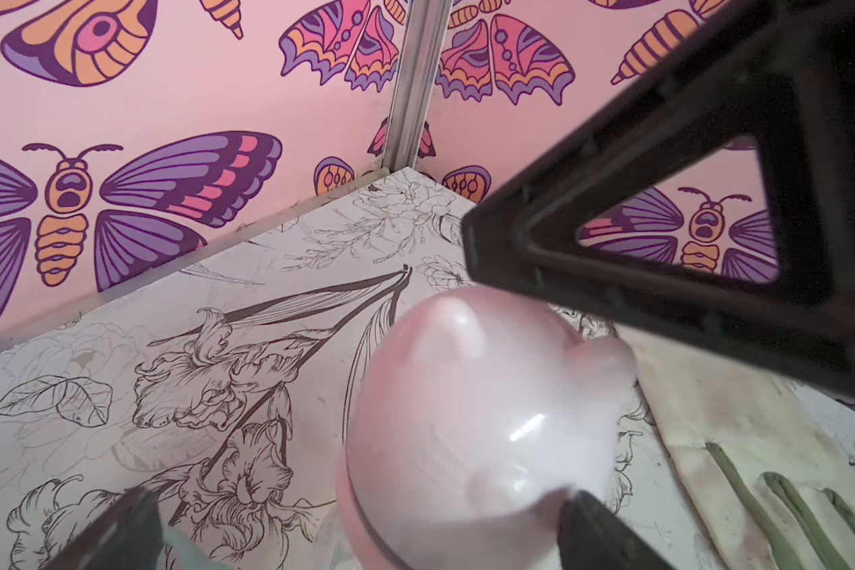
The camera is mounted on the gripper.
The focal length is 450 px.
The lateral correction needed for the pink domed eared cap at (478,443) is to the right.
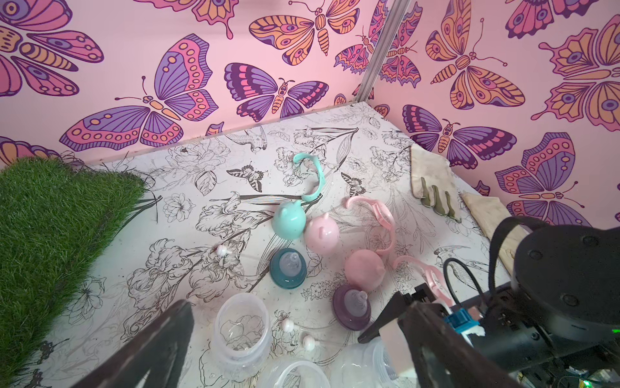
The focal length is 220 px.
The lateral correction needed for the purple collar at (352,307) is to the right.
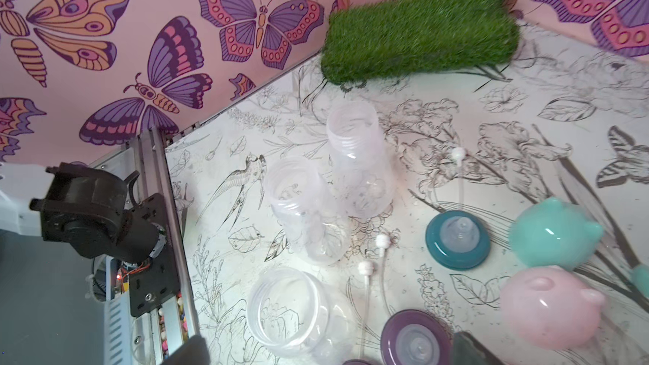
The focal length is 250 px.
The lateral correction needed for the teal cap is to the right.
